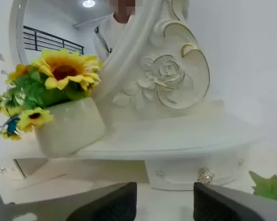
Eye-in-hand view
> depth check: the drawer near (184, 173) beyond the spot at pixel (105, 96)? Write 1 for yes and 0 for no.
0
> is the spot at pixel (90, 69) more distant from the lens than the spot at pixel (111, 63)
Write 1 for yes and 0 for no.
0
> Find the distance between the spot at pixel (249, 78) and the camera. No need to be exact.
Approx. 0.21 m.
